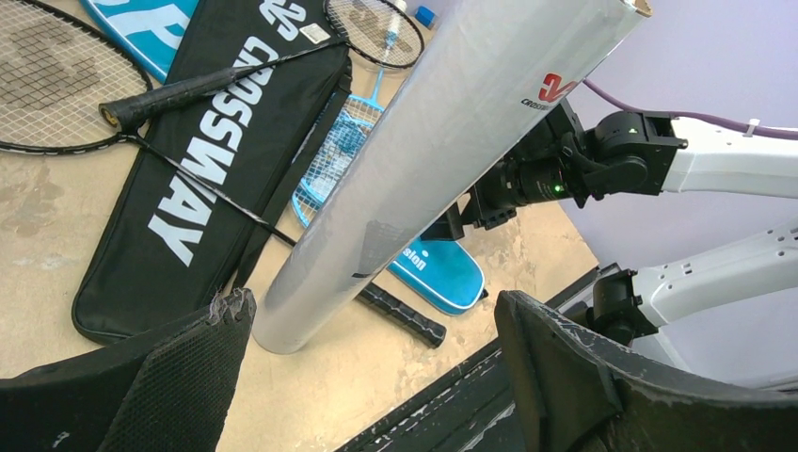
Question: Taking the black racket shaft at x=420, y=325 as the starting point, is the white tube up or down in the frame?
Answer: up

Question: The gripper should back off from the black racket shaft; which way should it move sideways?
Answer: left

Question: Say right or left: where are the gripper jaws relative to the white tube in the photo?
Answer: left

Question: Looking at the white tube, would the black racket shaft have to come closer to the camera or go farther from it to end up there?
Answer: closer

